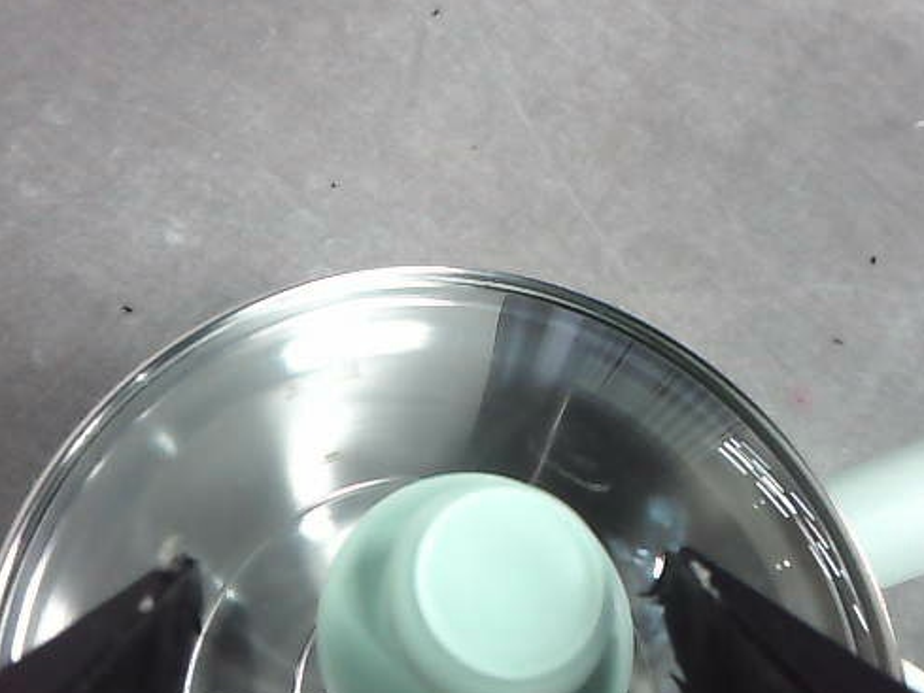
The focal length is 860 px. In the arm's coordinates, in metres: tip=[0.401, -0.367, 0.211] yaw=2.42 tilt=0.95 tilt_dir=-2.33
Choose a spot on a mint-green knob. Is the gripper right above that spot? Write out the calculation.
Mint-green knob: pixel (479, 627)
Spot straight below the gripper: (440, 579)
Error right in the image: about 0.004 m
Error up in the image: about -0.009 m
Image right, in the arm's axes = (cos(yaw), sin(yaw)) = (cos(2.42), sin(2.42)) = (-0.751, 0.661)
Image up, in the arm's axes = (-sin(yaw), cos(yaw)) = (-0.661, -0.751)
Move = error right * image right + error up * image up = 0.004 * (-0.751, 0.661) + (-0.009) * (-0.661, -0.751) = (0.003, 0.009) m
Goal = tip + move = (0.401, -0.367) + (0.003, 0.009) = (0.404, -0.358) m
Distance to move = sqrt(0.003^2 + 0.009^2) = 0.009 m
Lined up (within 0.02 m)? 0.009 < 0.02, so yes
